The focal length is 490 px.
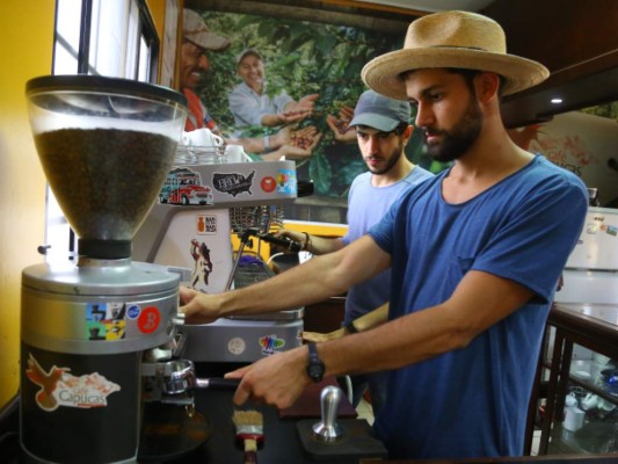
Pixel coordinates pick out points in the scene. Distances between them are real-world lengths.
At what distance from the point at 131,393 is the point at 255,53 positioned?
163 inches

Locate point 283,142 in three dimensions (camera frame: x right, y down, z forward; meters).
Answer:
(-0.23, -0.82, 4.50)

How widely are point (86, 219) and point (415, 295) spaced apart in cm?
79

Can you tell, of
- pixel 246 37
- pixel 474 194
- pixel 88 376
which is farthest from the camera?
pixel 246 37

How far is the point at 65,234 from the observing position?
1634 mm

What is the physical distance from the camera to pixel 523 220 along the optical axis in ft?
3.20

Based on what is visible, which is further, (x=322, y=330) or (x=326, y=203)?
(x=326, y=203)

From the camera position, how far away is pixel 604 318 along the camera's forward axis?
2.28 meters

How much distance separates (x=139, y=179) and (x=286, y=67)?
3985mm

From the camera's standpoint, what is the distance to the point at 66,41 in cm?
152

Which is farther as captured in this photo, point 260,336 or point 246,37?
point 246,37

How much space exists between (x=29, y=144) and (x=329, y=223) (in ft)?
12.2

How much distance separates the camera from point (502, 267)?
0.94 meters

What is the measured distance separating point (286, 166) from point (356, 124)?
987 millimetres

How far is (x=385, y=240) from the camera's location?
138cm

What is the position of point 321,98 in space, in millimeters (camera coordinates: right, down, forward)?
(115, -1222, 4514)

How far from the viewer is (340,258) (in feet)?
4.54

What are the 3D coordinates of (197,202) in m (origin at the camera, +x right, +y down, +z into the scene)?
(-0.28, -0.07, 1.21)

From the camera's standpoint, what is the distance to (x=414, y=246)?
1.25 metres

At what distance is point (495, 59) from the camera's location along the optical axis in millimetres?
1165

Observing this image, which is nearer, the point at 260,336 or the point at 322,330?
the point at 260,336

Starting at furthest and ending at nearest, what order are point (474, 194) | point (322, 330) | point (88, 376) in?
point (322, 330), point (474, 194), point (88, 376)

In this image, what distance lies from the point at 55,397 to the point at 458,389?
78cm
